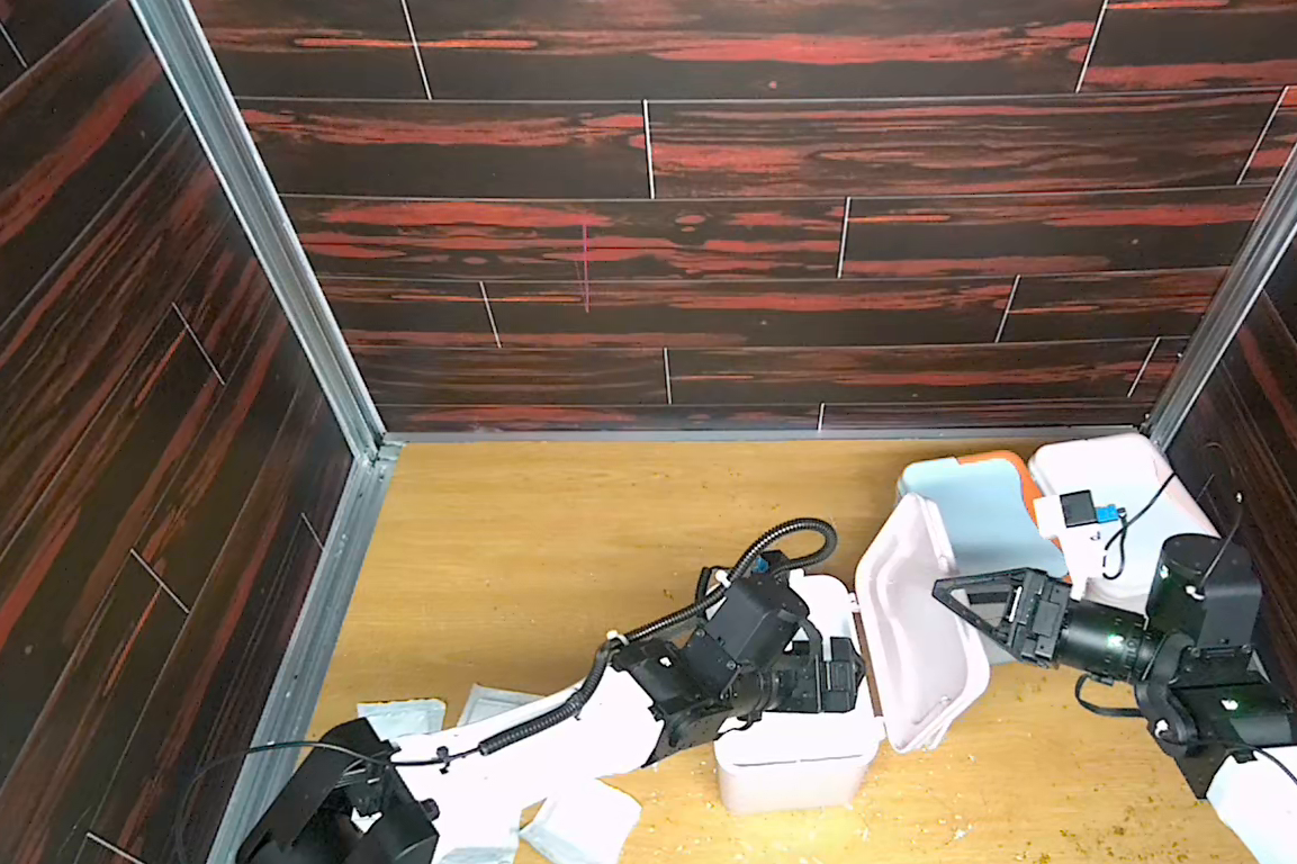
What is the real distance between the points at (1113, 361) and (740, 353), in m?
0.530
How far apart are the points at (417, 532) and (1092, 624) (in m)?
0.861
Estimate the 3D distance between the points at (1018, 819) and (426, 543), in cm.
80.1
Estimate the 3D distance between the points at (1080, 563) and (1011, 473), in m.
0.315
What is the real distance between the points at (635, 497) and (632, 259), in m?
0.328
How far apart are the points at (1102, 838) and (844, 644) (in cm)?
38.6
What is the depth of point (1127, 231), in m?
0.998
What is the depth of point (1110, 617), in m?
0.645
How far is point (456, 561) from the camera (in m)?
1.095
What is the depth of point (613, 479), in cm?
118.1
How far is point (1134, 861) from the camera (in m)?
0.851
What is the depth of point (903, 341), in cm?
111.1
